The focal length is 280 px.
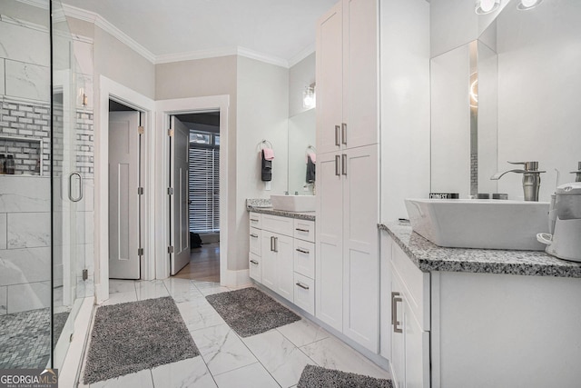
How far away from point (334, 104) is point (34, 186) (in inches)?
76.2

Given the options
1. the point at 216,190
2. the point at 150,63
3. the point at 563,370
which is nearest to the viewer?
the point at 563,370

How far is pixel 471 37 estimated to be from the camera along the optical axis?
5.49 ft

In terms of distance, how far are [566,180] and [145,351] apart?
2.38 metres

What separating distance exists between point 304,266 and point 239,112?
1.87m

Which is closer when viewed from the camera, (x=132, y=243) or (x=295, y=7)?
(x=295, y=7)

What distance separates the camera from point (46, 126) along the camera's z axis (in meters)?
1.69

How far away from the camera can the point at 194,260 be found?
423 cm

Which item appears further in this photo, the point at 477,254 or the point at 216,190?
the point at 216,190

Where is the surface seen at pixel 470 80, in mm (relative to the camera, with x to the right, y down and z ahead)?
(1044, -658, 1628)

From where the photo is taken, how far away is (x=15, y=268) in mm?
1636

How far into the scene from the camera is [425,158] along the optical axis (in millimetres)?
1792

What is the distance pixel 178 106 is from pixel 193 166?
237 cm

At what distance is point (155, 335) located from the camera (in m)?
2.01

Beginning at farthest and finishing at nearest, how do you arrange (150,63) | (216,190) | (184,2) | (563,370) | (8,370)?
(216,190) > (150,63) > (184,2) > (8,370) > (563,370)

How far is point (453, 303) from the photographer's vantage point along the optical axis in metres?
0.74

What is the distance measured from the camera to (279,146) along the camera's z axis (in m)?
3.41

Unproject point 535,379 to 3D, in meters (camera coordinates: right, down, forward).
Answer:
(0.59, 0.45, 0.68)

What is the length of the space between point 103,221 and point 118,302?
0.77 m

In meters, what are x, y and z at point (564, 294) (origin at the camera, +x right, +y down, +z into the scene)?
(0.65, 0.24, 0.67)

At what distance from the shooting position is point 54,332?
1473 millimetres

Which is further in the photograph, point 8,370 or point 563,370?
point 8,370

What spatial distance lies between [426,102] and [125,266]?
11.3 feet
